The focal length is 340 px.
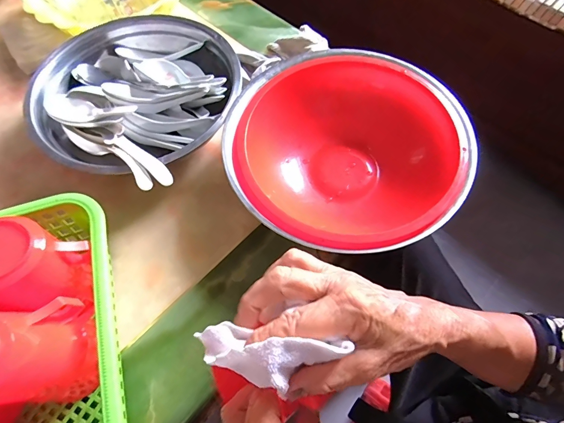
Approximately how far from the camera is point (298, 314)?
211 mm

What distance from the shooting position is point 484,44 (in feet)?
2.494

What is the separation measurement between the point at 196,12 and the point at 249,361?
1.985 ft

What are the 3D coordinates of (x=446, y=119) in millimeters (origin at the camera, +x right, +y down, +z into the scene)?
(195, -108, 392)

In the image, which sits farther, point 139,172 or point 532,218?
point 532,218

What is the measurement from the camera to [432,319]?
226 millimetres

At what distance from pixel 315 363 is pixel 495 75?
85.6cm

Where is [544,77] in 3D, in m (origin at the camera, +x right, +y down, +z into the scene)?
(0.566, -0.289, 0.700)

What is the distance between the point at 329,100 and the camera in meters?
0.449

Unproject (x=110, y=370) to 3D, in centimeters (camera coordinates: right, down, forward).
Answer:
(-13.8, 13.0, 28.9)

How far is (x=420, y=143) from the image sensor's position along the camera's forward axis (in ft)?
1.365

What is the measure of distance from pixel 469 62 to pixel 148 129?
0.786m

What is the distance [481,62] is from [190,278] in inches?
32.62

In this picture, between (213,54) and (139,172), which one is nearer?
(139,172)

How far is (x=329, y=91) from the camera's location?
443mm

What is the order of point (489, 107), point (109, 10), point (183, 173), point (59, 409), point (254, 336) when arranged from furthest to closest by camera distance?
1. point (489, 107)
2. point (109, 10)
3. point (183, 173)
4. point (59, 409)
5. point (254, 336)

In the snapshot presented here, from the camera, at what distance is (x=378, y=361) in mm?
210

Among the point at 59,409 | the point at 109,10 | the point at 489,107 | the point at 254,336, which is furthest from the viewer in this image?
the point at 489,107

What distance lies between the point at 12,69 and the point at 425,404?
2.483 ft

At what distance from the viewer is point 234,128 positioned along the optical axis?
40.1cm

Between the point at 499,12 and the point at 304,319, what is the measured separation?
821 mm

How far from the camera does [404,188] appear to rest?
1.364ft

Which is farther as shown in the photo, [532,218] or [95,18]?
[532,218]
